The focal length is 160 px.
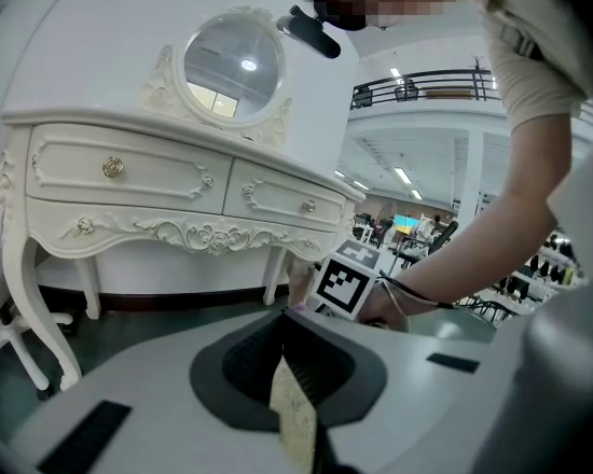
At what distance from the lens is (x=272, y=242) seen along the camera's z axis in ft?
1.291

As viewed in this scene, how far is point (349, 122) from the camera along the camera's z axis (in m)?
2.856

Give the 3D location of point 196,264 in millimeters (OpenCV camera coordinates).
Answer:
(-471, 137, 684)

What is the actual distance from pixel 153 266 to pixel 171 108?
656mm

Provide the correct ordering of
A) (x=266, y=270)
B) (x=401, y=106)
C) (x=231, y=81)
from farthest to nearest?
1. (x=401, y=106)
2. (x=266, y=270)
3. (x=231, y=81)

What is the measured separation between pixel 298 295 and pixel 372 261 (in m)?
0.702

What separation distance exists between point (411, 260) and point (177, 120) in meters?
2.221

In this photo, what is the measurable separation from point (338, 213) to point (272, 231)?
224mm

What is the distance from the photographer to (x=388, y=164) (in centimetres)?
402.0

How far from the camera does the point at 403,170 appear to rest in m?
3.807

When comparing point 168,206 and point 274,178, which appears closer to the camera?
point 168,206

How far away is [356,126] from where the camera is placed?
277.9 cm

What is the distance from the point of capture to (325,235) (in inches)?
19.34

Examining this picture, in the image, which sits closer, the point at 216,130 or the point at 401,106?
the point at 216,130

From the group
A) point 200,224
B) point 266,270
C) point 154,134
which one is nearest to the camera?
point 154,134

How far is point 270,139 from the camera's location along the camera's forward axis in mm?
664

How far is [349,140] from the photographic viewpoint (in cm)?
332.5

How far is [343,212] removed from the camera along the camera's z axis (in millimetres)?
521

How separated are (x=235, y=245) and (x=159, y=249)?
1.644 feet

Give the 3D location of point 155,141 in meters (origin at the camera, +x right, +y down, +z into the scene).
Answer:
(-0.215, -0.148, 0.172)

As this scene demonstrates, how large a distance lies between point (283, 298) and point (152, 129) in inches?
42.67

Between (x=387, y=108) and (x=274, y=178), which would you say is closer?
(x=274, y=178)

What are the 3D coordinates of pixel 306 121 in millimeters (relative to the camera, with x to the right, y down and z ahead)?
(69, -624, 762)
